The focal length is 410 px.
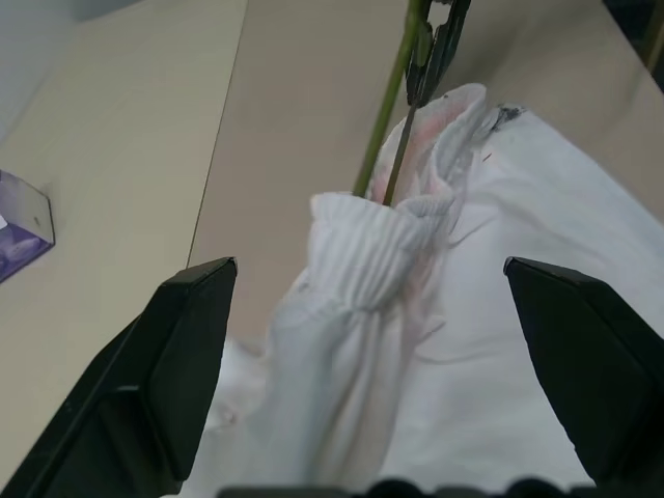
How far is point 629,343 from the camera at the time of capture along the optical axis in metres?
0.064

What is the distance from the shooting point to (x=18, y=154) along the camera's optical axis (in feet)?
1.812

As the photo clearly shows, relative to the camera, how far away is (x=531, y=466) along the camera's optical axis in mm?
196

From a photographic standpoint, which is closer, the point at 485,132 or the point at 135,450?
the point at 135,450

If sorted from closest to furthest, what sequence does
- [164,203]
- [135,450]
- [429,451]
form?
[135,450] < [429,451] < [164,203]

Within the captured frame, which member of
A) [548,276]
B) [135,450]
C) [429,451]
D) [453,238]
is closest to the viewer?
[135,450]

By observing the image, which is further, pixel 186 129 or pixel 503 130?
pixel 186 129

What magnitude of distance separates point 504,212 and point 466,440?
0.472 ft

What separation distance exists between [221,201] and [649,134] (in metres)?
0.330

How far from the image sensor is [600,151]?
0.903 ft

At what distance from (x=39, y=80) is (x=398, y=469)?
0.766 m

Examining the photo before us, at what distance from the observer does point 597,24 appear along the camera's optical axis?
33.5 centimetres

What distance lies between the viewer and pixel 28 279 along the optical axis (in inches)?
15.90

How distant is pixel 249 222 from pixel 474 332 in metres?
0.199

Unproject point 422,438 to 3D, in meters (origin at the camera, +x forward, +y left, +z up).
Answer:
(0.215, -0.047, -0.101)

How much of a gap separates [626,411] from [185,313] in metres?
0.074

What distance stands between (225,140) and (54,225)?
21.3cm

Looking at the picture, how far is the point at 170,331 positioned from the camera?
0.217 ft

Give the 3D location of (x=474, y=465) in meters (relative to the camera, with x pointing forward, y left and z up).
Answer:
(0.203, -0.071, -0.110)

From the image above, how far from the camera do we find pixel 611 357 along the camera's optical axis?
0.219 ft

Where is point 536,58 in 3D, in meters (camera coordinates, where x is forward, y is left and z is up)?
(0.337, -0.169, 0.157)

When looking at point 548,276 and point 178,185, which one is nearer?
point 548,276

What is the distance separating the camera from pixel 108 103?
0.542 meters
